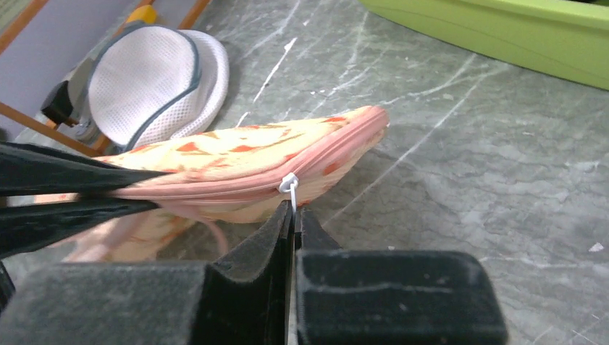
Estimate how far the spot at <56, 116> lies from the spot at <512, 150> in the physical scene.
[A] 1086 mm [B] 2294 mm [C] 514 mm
C
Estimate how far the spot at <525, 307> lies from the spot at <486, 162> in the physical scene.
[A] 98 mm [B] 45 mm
A
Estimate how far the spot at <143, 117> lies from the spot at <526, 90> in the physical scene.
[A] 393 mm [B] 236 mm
A
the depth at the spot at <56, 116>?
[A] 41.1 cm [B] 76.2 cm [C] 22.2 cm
A
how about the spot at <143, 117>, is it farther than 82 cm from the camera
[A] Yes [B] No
B
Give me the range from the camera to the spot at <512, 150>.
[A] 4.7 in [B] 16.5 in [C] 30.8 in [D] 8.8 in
D
